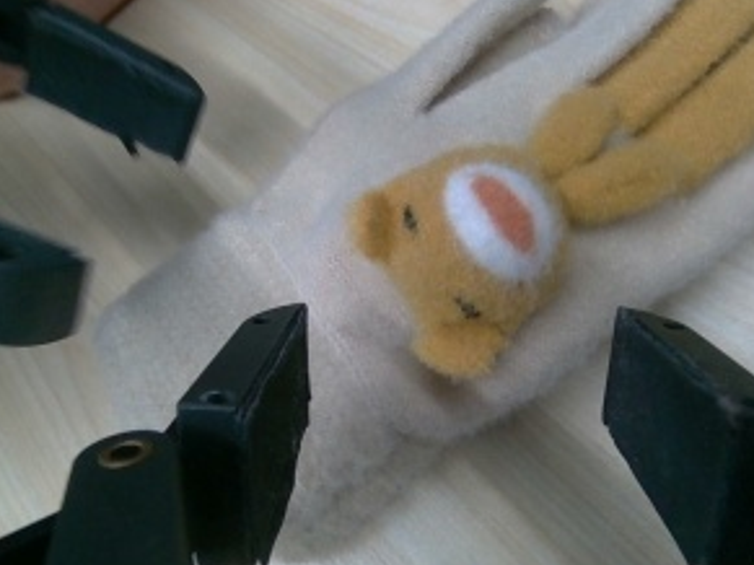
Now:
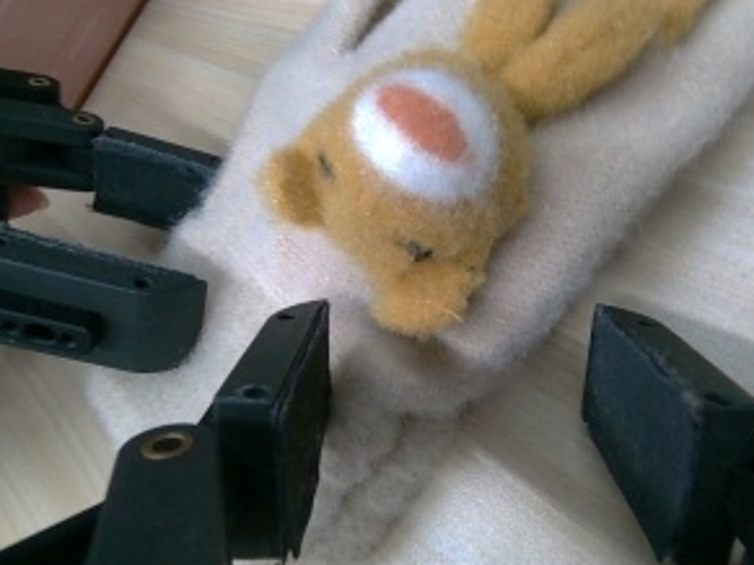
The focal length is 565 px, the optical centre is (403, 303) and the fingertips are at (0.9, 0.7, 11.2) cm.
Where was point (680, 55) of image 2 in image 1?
[685, 206]
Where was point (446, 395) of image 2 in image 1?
[450, 427]
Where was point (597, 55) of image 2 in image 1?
[632, 193]
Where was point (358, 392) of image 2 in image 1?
[373, 410]
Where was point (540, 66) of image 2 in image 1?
[587, 186]
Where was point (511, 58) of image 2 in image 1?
[566, 172]
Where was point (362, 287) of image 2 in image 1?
[407, 323]
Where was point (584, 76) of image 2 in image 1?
[619, 206]
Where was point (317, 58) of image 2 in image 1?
[394, 111]
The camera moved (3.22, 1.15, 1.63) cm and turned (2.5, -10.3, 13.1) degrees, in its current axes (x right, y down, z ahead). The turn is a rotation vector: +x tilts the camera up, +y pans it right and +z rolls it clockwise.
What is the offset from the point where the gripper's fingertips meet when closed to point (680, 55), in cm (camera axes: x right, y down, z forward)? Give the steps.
Same point in image 1: (685, 206)
Lens distortion: small
Without the rotation = (685, 206) rotated by (-2.5, 10.3, -13.1) degrees = (790, 142)
Shift in x = 790 − 680 = 110 px
Pixels from centre = 790 − 403 = 387 px
Depth = (focal length × move right − pixels from centre × move ahead) ÷ shift = (565 × 3.22 − 387 × 1.63) ÷ 110 = (1819.3 − 630.81) ÷ 110 = 1188.49 ÷ 110 = 10.8 cm
Right of the camera = (x − centre x) × depth ÷ focal length = (680 − 403) × 10.8 ÷ 565 = 5.3 cm
Down from the camera = (y − centre y) × depth ÷ focal length = (55 − 303) × 10.8 ÷ 565 = -4.7 cm
From the fingertips = (right, down, depth) − fingertips = (5.3, -4.7, 10.8) − (0.9, 0.7, 11.2) = (4.4, -5.4, -0.4) cm
If I closed now, would that point be between the fingertips? no
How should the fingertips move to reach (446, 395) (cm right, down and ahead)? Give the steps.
Same point in image 1: (450, 427)
Lens distortion: small
Without the rotation = (450, 427) rotated by (-2.5, 10.3, -13.1) degrees = (587, 431)
Shift in x = 587 − 446 = 141 px
Pixels from centre = 587 − 403 = 184 px
Depth = (focal length × move right − pixels from centre × move ahead) ÷ shift = (565 × 3.22 − 184 × 1.63) ÷ 141 = (1819.3 − 299.92) ÷ 141 = 1519.38 ÷ 141 = 10.8 cm
Right of the camera = (x − centre x) × depth ÷ focal length = (446 − 403) × 10.8 ÷ 565 = 0.8 cm
Down from the camera = (y − centre y) × depth ÷ focal length = (395 − 303) × 10.8 ÷ 565 = 1.8 cm
From the fingertips = (right, down, depth) − fingertips = (0.8, 1.8, 10.8) − (0.9, 0.7, 11.2) = (-0.1, 1.1, -0.4) cm
If I closed now, would that point be between the fingertips? yes
